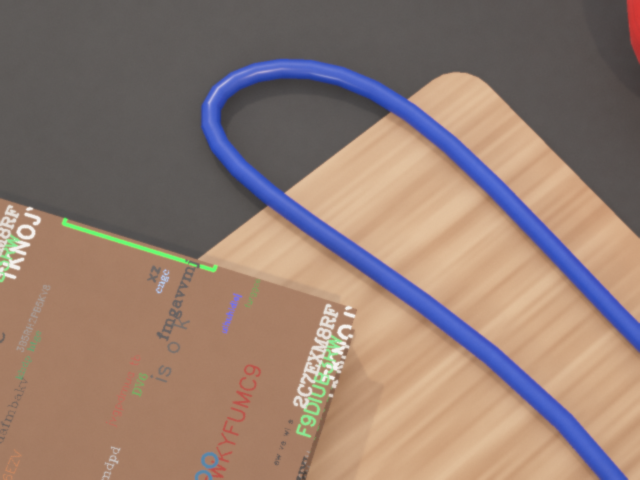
### Where along the depth axis is the point at (310, 226), counting from the camera? (Unit: cm)
36.0 cm

### Determine whether the point at (71, 259) is located at a distance greater than 52 cm from the camera.
no

### Now find how far the point at (50, 404) is from the point at (71, 259). (Unit: cm)
3.8 cm

### How far is the point at (542, 298) from me, looking through this camera? (Unit: cm)
35.9 cm

### Distance of the point at (50, 404) from the lens? (Unit: cm)
32.8 cm

### Distance, the point at (542, 298) to the point at (594, 433)? (Unit: cm)
3.8 cm

### What depth does the camera see the point at (326, 390) at? (Unit: cm)
33.0 cm

